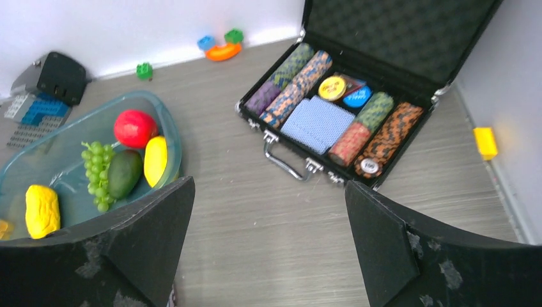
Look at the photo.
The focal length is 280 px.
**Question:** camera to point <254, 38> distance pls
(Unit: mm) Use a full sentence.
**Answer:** The estimated depth of point <254, 38> from the camera is 647 millimeters.

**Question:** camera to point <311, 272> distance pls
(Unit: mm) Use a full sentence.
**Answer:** The estimated depth of point <311, 272> from the camera is 415 millimeters.

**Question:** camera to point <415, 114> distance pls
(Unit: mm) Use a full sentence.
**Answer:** The estimated depth of point <415, 114> from the camera is 444 millimeters.

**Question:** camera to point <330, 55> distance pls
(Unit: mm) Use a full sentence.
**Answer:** The estimated depth of point <330, 55> from the camera is 537 millimeters.

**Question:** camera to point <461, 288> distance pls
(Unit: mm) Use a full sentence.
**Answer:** The estimated depth of point <461, 288> from the camera is 60 millimeters.

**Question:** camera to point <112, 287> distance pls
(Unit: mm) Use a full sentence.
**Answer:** The estimated depth of point <112, 287> from the camera is 77 millimeters.

